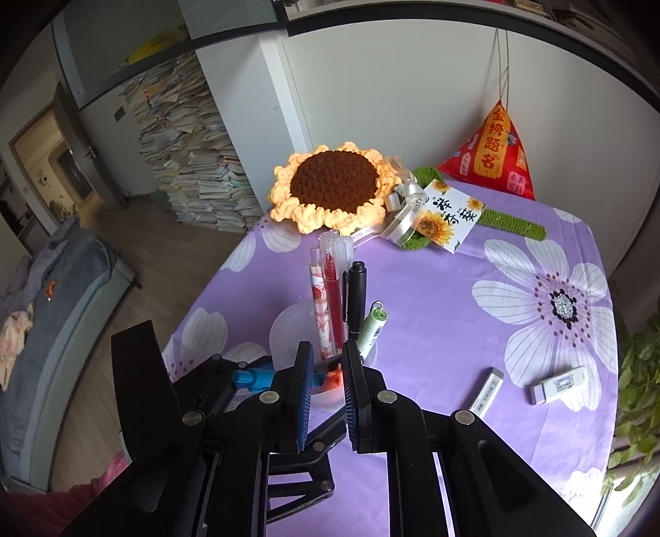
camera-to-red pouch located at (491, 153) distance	35.6 cm
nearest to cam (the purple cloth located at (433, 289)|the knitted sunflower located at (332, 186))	the purple cloth
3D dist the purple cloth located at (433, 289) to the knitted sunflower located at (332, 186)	18.2 cm
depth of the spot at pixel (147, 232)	162.5 cm
